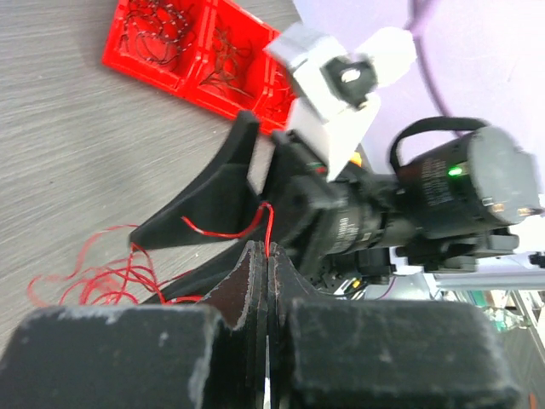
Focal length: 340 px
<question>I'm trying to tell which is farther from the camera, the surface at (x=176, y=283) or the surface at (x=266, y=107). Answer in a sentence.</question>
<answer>Comparing how far the surface at (x=176, y=283) and the surface at (x=266, y=107) are from the camera, the farther is the surface at (x=266, y=107).</answer>
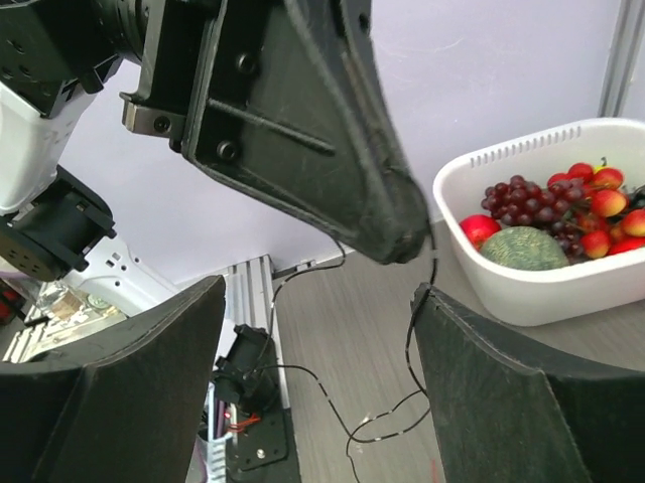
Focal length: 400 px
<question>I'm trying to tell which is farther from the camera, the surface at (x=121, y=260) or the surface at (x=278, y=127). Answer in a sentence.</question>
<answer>Comparing how far the surface at (x=121, y=260) and the surface at (x=278, y=127) are from the camera, the farther is the surface at (x=121, y=260).</answer>
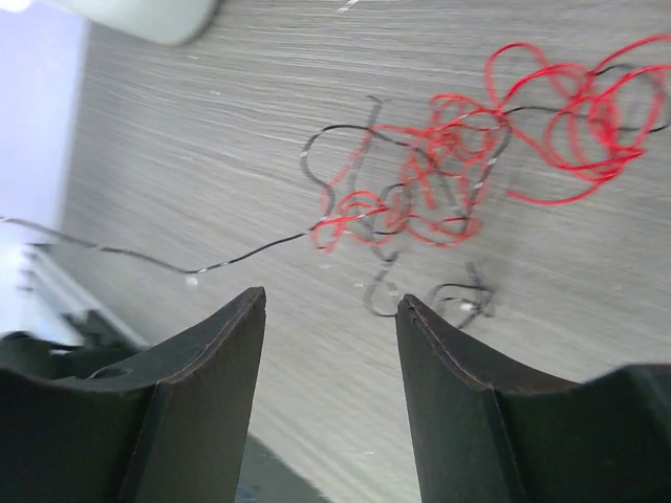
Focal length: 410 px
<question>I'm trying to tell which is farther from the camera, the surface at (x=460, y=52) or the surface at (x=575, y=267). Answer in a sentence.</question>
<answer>Comparing how far the surface at (x=460, y=52) and the surface at (x=575, y=267) are from the camera, the farther is the surface at (x=460, y=52).</answer>
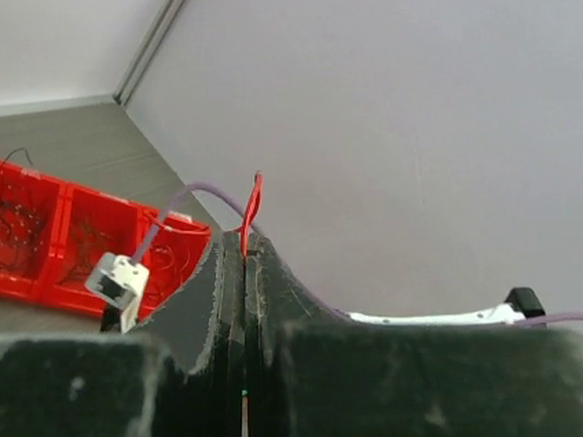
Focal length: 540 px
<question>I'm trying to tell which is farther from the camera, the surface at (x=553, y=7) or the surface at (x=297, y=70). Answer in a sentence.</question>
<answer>Comparing how far the surface at (x=553, y=7) and the surface at (x=297, y=70) are from the camera, the farther is the surface at (x=297, y=70).</answer>
